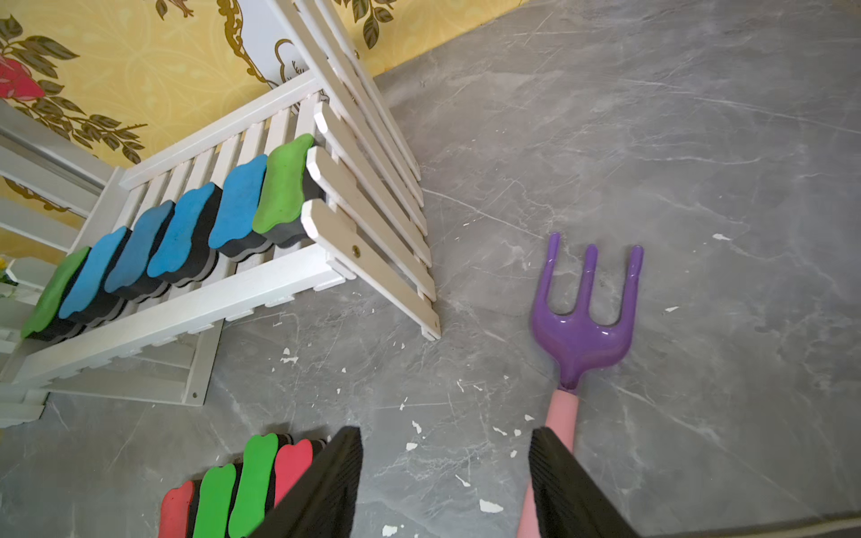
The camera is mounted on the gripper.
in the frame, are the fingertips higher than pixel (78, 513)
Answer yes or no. Yes
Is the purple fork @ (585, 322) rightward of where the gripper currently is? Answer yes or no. Yes
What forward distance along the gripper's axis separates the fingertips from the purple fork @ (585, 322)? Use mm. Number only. 131
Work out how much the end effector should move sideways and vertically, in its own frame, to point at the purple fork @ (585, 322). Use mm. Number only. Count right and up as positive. [111, -49]
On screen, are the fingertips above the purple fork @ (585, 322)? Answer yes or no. No
